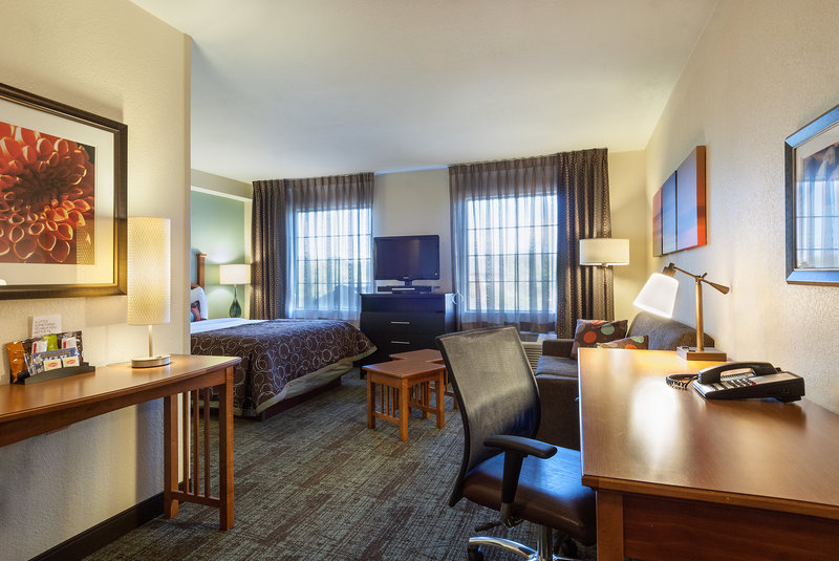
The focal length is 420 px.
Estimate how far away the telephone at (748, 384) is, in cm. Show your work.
Edge pixels: (692, 382), (804, 385)
Actual size across the view ≈ 34.0 cm
Size in pixels = √((804 − 692)² + (385 − 382)²) = 112 px
Distance from the camera = focal length × actual size ÷ size in pixels = 420 × 34.0 ÷ 112 = 127.5 cm
